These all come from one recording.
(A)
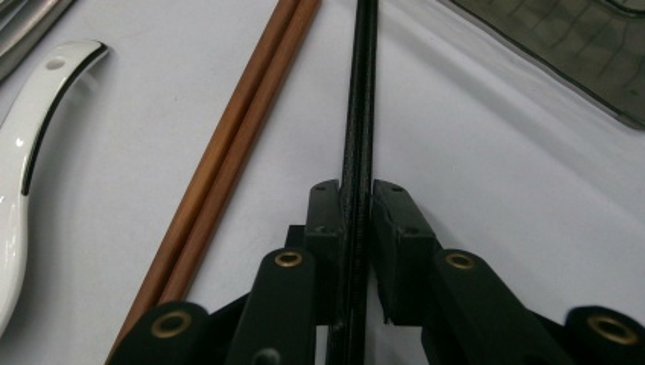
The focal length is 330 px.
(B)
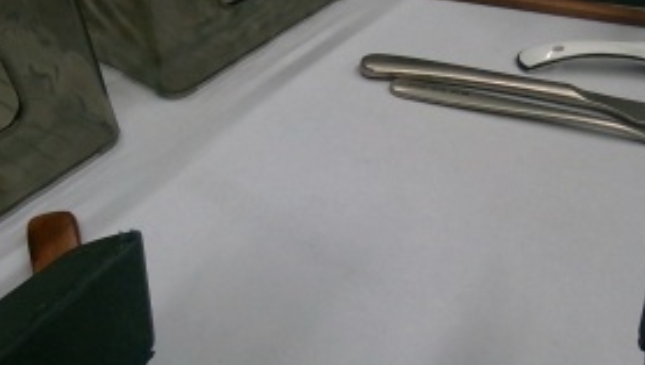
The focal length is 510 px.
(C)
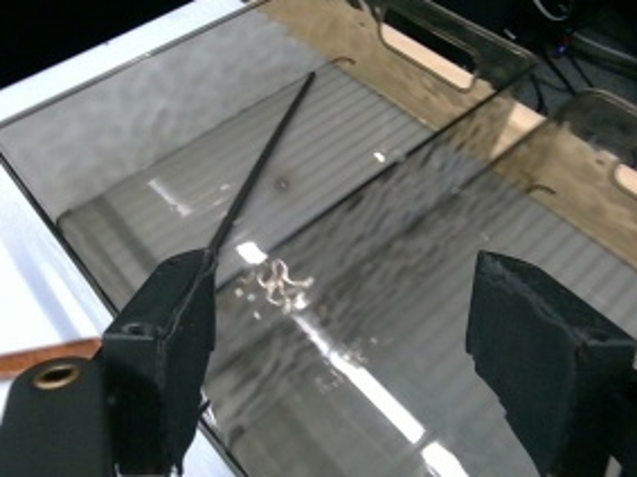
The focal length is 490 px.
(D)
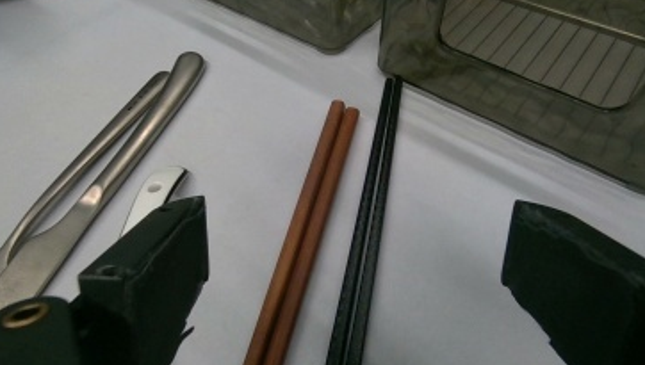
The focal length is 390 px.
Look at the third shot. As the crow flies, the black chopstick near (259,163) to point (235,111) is 5.4cm.
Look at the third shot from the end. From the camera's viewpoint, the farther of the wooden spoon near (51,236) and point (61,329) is the wooden spoon near (51,236).
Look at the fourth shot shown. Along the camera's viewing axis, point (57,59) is 25.8cm out.
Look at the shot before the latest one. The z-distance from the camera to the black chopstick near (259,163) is 32.8cm.
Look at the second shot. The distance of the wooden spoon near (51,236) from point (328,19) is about 19.5cm.
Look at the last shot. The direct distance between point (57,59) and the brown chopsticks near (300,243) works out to 22.2cm.
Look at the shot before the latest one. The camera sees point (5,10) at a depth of 48.7cm.
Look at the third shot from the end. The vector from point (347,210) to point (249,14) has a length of 11.8cm.
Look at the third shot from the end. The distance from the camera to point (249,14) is 25.6cm.
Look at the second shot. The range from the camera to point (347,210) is 19.9cm.
